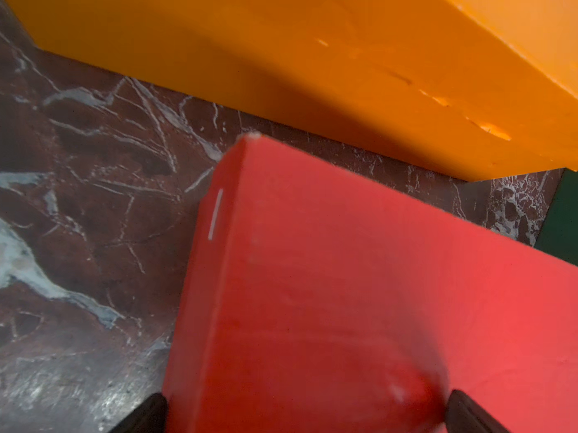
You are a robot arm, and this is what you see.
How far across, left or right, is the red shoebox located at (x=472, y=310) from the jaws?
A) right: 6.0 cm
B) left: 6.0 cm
A)
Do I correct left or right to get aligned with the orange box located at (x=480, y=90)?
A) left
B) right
B)
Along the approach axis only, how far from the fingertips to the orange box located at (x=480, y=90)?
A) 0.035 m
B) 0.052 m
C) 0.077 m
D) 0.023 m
C)
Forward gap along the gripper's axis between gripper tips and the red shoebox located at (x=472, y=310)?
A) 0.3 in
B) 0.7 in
B)
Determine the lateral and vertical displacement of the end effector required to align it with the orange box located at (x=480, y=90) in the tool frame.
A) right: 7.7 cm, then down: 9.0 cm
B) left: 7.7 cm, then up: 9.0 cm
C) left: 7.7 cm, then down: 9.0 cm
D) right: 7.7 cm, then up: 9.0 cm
D)
